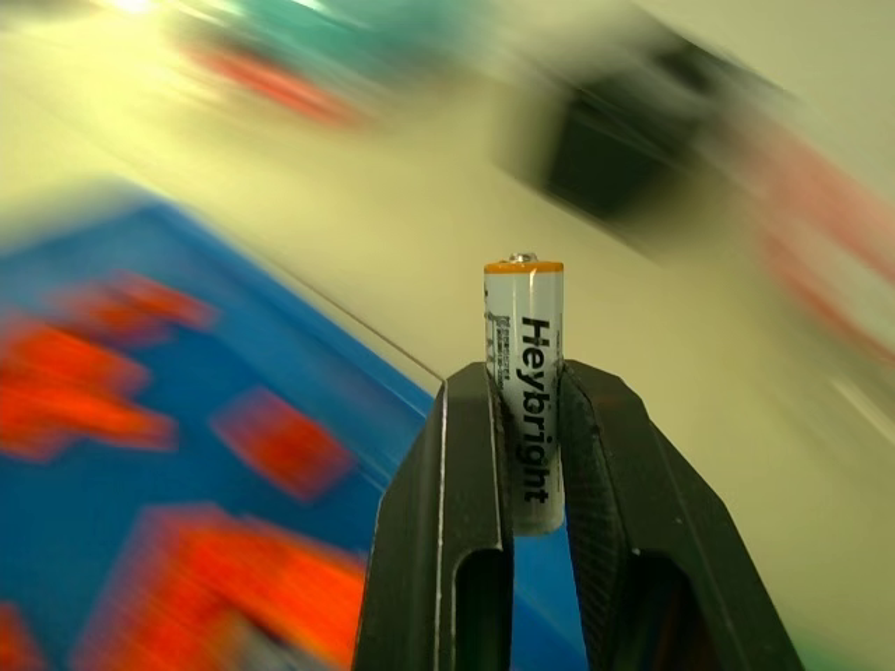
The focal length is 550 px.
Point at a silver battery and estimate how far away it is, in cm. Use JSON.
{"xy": [525, 406], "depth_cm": 8.8}
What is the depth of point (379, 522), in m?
0.064
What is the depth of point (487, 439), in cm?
7.0
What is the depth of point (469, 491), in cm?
6.2
